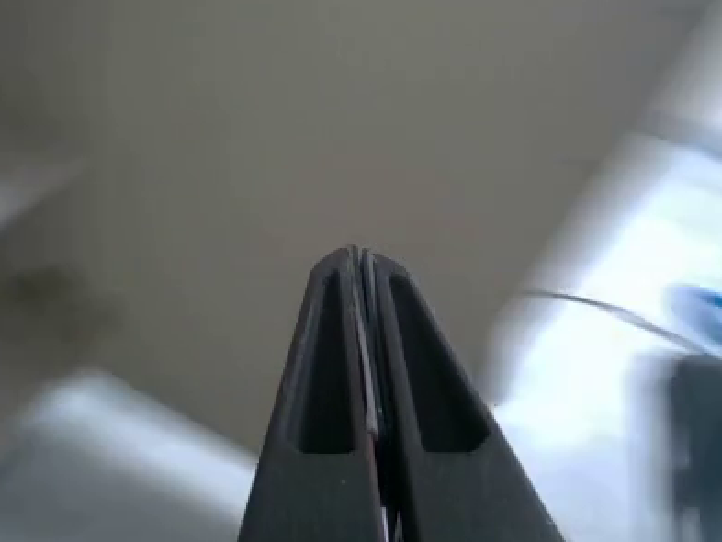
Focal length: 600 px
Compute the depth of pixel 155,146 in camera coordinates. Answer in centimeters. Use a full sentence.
Pixel 155,146 is at a depth of 49.6 cm.
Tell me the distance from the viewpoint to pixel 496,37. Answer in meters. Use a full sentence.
The distance from the camera to pixel 496,37 is 0.397 m.
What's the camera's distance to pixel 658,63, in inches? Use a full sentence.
In camera coordinates, pixel 658,63 has a depth of 15.1 in.
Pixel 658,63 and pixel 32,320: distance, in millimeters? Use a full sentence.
distance from pixel 658,63 to pixel 32,320 is roughly 664 mm
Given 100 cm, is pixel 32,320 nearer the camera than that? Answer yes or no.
yes
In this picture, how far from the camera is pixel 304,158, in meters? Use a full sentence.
Pixel 304,158 appears at a camera distance of 0.474 m.
